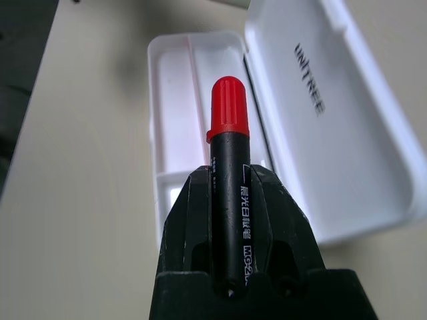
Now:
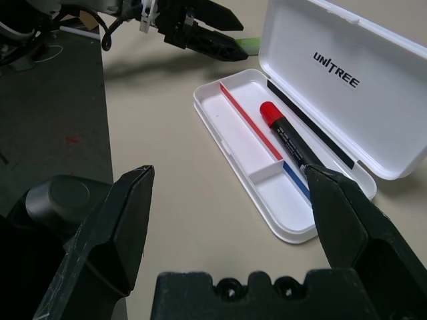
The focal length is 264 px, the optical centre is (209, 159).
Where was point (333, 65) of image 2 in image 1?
[308, 71]
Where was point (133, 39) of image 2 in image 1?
out of view
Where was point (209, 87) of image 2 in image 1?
[173, 40]
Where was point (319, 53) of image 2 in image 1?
[301, 46]
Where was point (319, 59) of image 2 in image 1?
[299, 55]
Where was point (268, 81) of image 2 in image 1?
[244, 55]
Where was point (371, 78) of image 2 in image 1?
[336, 115]
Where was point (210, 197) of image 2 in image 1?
[115, 183]
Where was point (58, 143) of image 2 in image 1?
hidden
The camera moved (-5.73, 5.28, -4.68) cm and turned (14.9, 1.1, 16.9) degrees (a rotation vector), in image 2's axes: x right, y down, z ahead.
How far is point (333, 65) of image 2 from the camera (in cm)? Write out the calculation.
Same point in image 1: (308, 71)
Lens distortion: small
Corrected for the turn = (308, 71) rotated by (-14.9, -1.1, -16.9) degrees = (278, 120)
Parallax in x = 278 - 333 = -55 px
Pixels from centre = 278 - 209 = 69 px
Depth = (focal length * move right - pixels from centre * move ahead) / parallax = (264 * (-5.73) - 69 * (-4.68)) / (-55) = (-1512.72 - (-322.92)) / (-55) = -1189.8 / (-55) = 21.6 cm
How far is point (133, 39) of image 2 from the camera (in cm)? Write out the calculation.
Same point in image 1: out of view, so can't triangulate
Estimated depth ~ 42.0 cm
